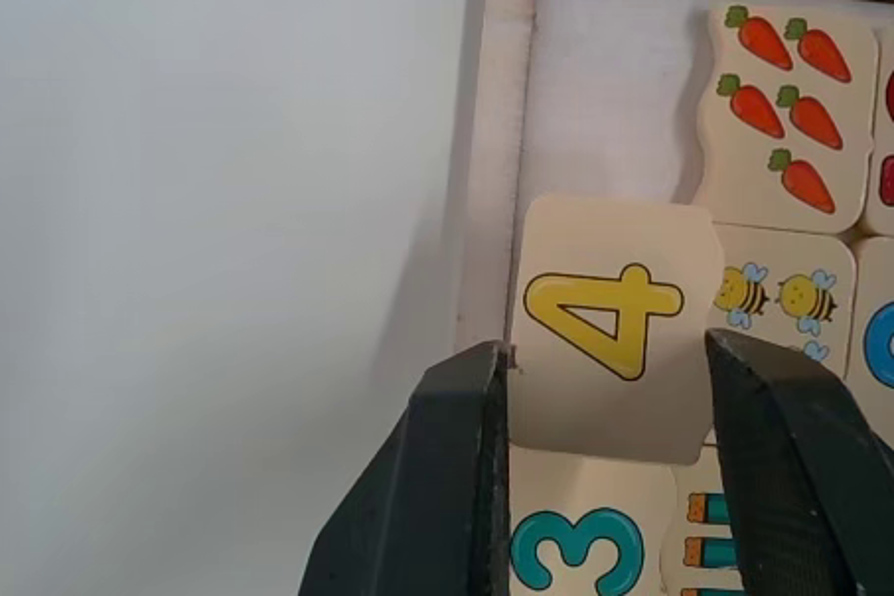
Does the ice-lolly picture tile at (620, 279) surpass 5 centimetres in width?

No

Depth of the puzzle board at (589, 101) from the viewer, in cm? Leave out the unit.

12.7

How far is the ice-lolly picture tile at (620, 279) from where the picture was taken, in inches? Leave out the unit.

4.0

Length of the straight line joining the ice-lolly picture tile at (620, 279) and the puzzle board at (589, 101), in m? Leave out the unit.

0.038

